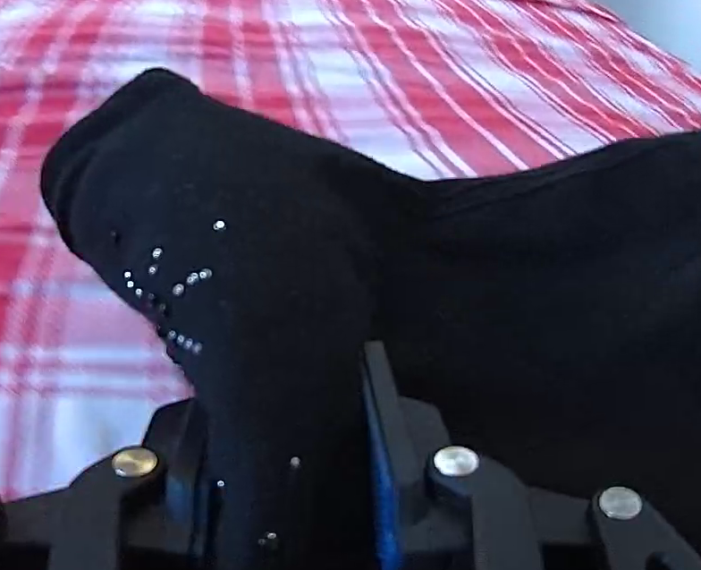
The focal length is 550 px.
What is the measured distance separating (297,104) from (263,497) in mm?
362

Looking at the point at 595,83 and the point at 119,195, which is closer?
the point at 119,195

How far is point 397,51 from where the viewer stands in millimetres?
508

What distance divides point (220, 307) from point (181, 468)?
0.103 feet

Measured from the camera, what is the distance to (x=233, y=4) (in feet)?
1.85

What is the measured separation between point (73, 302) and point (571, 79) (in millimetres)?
562

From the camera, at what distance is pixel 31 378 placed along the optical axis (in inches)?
7.79

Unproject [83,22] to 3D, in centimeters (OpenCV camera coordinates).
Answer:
(-26.1, -25.5, 44.8)

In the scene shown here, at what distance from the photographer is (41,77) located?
0.37 m

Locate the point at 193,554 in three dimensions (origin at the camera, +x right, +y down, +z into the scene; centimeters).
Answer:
(-2.2, 4.0, 7.0)

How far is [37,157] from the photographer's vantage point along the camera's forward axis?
304 mm

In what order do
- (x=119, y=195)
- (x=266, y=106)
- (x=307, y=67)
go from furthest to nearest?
(x=307, y=67)
(x=266, y=106)
(x=119, y=195)

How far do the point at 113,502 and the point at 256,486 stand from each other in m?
0.02

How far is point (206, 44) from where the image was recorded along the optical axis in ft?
1.50

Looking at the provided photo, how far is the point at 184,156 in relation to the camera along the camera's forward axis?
0.12m

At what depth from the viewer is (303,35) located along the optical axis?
20.03 inches

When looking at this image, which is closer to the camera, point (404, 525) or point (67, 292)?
point (404, 525)

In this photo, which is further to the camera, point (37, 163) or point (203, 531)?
point (37, 163)

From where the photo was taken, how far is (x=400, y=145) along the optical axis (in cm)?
36.2

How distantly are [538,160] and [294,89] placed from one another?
0.654ft

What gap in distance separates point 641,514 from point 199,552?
0.07 metres

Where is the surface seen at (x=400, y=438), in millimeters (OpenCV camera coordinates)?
(9, 26, 90)

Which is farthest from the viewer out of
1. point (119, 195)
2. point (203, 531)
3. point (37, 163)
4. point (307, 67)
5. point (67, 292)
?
point (307, 67)
